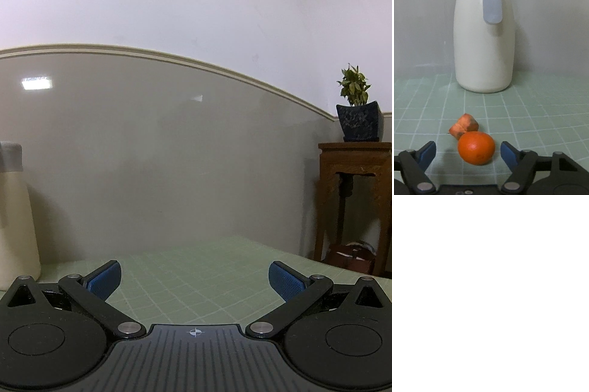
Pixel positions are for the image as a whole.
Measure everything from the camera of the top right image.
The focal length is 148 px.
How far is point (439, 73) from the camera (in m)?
0.41
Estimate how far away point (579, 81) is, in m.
0.36
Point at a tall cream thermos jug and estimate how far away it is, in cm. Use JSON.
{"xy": [484, 40], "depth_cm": 23.5}
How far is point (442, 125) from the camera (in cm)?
22.5
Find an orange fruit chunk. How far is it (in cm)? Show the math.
Position in the image: (464, 127)
Edge pixels: (455, 137), (474, 118)
Size in the image = √((474 - 455)² + (137 - 118)²) = 27 px
True size ≈ 3.4 cm
Distance from the camera = focal length · true size / size in the image = 148 · 3.4 / 27 = 18.6 cm
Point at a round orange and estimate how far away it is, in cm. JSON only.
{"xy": [476, 147], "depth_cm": 14.7}
